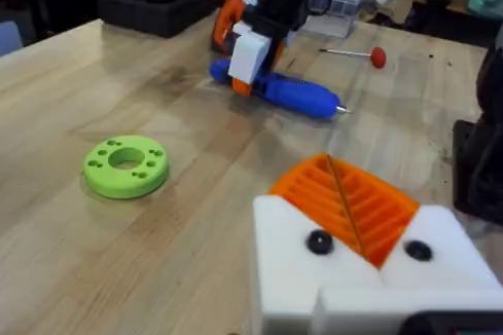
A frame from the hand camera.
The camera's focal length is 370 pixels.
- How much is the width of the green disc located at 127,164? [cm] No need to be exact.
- The green disc located at 127,164: about 9 centimetres.
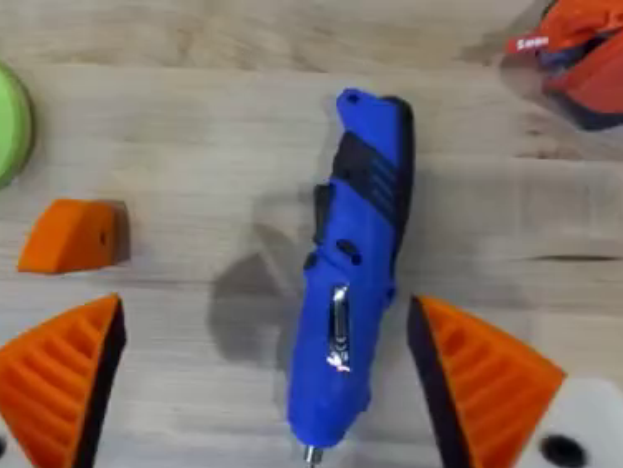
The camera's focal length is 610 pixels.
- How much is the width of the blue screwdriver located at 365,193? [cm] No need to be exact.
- The blue screwdriver located at 365,193: about 5 centimetres.
